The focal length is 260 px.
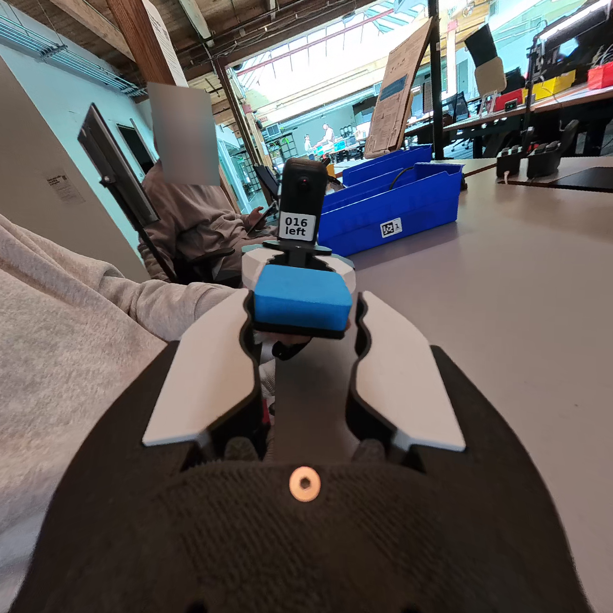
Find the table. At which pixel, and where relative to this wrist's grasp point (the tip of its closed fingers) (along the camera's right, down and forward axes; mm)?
[481,298], offset (210, -2, 162)

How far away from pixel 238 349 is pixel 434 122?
1862mm

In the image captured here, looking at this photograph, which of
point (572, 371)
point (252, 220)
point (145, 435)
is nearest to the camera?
point (145, 435)

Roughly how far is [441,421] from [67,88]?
5.52 metres

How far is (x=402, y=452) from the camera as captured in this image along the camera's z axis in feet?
0.21

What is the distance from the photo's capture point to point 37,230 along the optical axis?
131.95 inches

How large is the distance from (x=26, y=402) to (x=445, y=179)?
0.63 meters

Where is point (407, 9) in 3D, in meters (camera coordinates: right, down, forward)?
(1.816, -5.338, 4.621)

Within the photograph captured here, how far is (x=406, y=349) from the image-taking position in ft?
0.30

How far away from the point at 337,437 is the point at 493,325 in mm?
197

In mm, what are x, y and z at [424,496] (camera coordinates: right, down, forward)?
(23, 36, 49)

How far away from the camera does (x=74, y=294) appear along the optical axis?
0.31 meters

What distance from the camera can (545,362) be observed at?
217mm

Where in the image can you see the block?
(301, 295)

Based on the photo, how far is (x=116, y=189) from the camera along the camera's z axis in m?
0.76

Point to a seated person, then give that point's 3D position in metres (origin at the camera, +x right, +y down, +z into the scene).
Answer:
(199,225), at (-0.468, -0.351, 1.120)

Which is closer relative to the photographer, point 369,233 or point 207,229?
point 369,233

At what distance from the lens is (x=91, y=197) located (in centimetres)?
338.0

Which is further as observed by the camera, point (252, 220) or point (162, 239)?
point (252, 220)

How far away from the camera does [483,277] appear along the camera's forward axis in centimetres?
34.0
